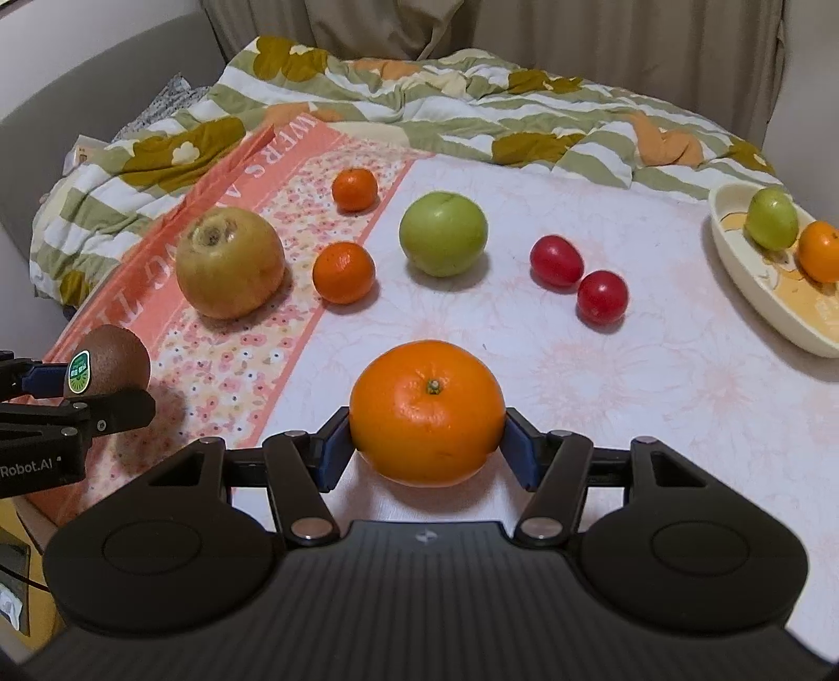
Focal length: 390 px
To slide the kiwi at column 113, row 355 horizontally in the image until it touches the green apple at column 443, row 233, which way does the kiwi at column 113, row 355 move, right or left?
Right

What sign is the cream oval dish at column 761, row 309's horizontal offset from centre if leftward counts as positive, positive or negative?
Negative

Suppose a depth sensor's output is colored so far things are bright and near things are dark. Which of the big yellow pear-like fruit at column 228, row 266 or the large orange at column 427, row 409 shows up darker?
The large orange

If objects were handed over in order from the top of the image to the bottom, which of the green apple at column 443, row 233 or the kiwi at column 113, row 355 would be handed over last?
The kiwi

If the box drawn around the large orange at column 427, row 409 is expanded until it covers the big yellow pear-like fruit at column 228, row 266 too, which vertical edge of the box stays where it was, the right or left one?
Right

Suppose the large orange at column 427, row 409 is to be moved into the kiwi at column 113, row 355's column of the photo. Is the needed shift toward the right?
No

